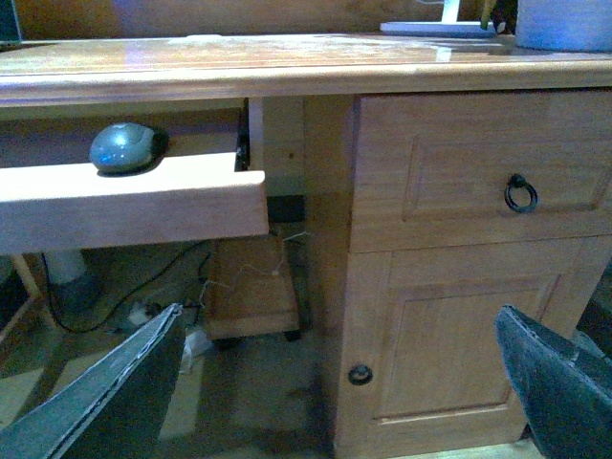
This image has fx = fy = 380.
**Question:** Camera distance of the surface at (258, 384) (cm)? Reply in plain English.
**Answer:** 95.9 cm from the camera.

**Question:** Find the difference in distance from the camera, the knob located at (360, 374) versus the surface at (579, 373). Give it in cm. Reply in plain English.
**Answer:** It's 54.9 cm farther away.

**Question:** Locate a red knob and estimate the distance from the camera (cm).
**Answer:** I can't tell, because I don't see any red knob.

